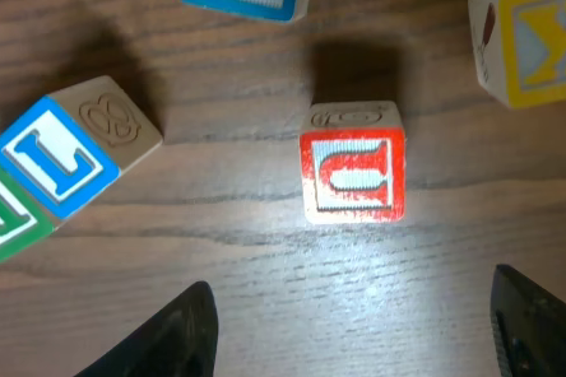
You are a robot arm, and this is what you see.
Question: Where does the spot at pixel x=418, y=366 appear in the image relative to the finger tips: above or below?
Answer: Below.

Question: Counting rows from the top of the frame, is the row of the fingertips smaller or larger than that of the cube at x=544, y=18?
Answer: Larger.

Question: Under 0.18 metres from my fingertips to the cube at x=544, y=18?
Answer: Yes.

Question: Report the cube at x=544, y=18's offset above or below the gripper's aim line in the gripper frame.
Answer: Up by 0.060 metres.

